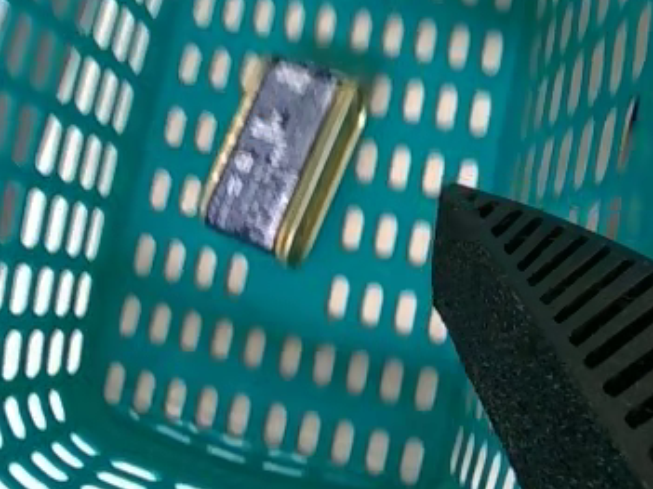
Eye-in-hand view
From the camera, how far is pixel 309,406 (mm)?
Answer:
I'd say 328 millimeters.
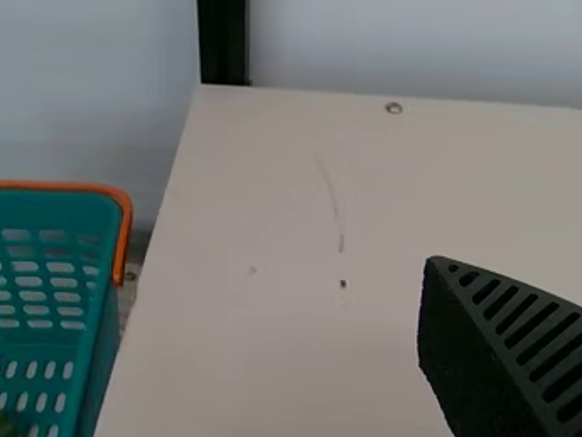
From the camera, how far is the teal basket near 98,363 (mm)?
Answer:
I'd say 409 millimeters.
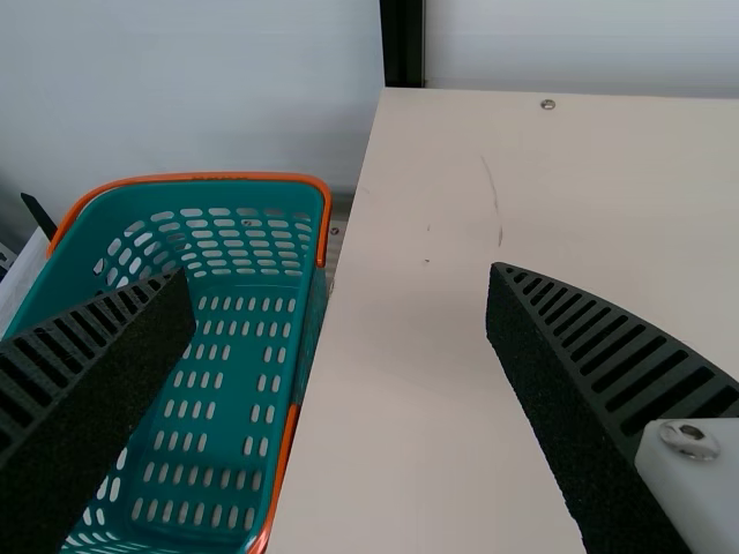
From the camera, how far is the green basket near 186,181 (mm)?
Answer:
I'd say 462 millimeters.
